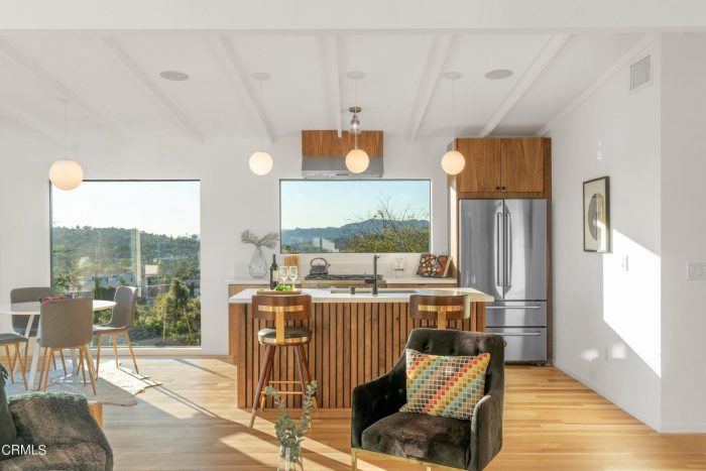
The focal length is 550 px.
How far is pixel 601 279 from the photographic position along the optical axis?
193 inches

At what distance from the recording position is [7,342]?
16.6ft

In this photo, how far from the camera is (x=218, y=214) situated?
6988 millimetres

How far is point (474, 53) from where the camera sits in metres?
4.12

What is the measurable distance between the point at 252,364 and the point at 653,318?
309cm

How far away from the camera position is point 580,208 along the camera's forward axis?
212 inches

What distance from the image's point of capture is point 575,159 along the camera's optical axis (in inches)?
219

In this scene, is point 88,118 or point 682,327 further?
point 88,118

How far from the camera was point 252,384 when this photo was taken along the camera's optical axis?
179 inches

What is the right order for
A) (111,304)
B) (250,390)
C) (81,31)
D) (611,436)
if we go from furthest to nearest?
(111,304)
(250,390)
(611,436)
(81,31)

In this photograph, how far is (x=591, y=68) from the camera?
452 cm

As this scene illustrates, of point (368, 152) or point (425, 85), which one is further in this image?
point (368, 152)

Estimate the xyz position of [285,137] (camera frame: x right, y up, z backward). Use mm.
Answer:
(-854, 1246, -7020)

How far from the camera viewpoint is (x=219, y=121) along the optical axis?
6.18 m

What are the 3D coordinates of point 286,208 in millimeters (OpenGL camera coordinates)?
(-856, 353, -7145)

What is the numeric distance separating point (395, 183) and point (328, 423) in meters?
3.75

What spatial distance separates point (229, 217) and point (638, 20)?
5.16 meters

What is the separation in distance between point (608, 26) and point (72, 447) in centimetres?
334

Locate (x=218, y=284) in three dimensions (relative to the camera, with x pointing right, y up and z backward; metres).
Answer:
(-1.70, -0.62, -6.95)

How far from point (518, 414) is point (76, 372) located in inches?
171

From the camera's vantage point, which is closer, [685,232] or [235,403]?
[685,232]

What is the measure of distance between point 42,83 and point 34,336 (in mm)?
2832

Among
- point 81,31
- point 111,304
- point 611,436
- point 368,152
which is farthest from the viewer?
point 368,152
